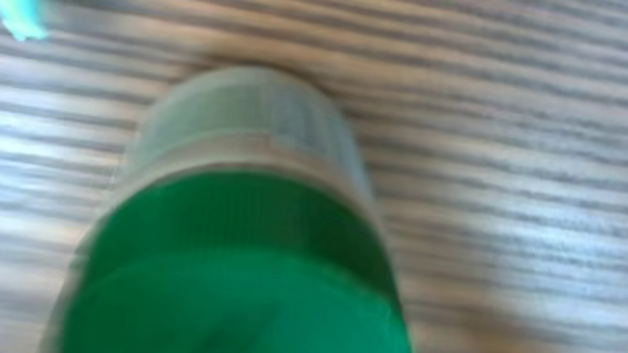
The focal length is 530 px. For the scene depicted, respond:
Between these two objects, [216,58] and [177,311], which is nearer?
[177,311]

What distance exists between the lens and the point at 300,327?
0.263ft

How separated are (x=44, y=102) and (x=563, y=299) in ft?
0.61

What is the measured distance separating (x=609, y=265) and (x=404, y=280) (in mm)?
70

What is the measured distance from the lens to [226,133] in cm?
11.0

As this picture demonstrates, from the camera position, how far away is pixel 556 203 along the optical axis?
17.6 centimetres

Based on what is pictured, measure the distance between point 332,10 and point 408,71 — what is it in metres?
0.03

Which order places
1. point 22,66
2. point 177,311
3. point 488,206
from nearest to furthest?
point 177,311 → point 22,66 → point 488,206

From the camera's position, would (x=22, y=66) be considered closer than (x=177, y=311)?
No

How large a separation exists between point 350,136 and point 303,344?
0.269 ft

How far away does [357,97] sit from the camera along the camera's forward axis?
15.3 cm

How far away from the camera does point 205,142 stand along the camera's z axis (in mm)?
106

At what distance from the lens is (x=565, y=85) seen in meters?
0.16

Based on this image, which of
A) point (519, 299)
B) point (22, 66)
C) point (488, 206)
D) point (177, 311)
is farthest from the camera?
point (519, 299)

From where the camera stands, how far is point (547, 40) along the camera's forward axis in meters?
0.15

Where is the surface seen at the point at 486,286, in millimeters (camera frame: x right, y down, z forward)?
(60, 39, 192)

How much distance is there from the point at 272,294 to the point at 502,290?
138 millimetres

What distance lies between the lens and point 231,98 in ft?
0.41

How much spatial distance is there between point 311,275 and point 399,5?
90mm

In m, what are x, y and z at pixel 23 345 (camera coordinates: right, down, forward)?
(-0.112, 0.065, 0.193)

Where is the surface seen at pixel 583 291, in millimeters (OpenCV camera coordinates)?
(95, 41, 195)

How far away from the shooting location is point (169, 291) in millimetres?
76

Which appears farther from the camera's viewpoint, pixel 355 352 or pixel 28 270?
pixel 28 270
